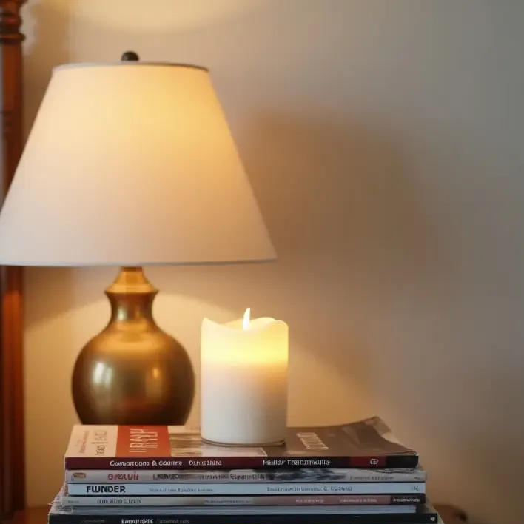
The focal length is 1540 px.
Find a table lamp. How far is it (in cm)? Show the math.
Pixel: (129, 216)
Endpoints: (129, 52), (132, 422)
Size in pixels = sqrt((132 - 129)^2 + (422 - 52)^2) = 370 px
Real size ≈ 29.7 cm
Distance from the camera = focal length * real size / size in pixels = 1540 * 29.7 / 370 = 123.6 cm
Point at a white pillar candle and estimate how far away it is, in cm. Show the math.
Pixel: (243, 380)
Endpoints: (242, 444), (246, 309)
Size in pixels = sqrt((246 - 242)^2 + (444 - 309)^2) = 135 px
Real size ≈ 10.7 cm
Distance from the camera = focal length * real size / size in pixels = 1540 * 10.7 / 135 = 122.1 cm
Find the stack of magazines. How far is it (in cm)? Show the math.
Pixel: (243, 511)
Endpoints: (49, 511), (438, 514)
Size in pixels = sqrt((438 - 49)^2 + (514 - 511)^2) = 389 px
Real size ≈ 29.0 cm
Distance from the camera = focal length * real size / size in pixels = 1540 * 29.0 / 389 = 114.8 cm
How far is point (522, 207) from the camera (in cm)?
143.6
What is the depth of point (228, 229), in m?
1.237
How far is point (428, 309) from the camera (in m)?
1.452
